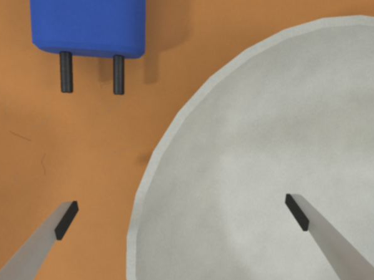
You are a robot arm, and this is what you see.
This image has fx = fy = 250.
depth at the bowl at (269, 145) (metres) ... 0.126
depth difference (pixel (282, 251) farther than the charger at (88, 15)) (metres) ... 0.060
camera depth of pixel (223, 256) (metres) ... 0.132
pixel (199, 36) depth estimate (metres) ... 0.113
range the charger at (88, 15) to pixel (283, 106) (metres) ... 0.091
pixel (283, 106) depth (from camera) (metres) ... 0.120
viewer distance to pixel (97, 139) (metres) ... 0.112
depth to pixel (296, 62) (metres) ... 0.101
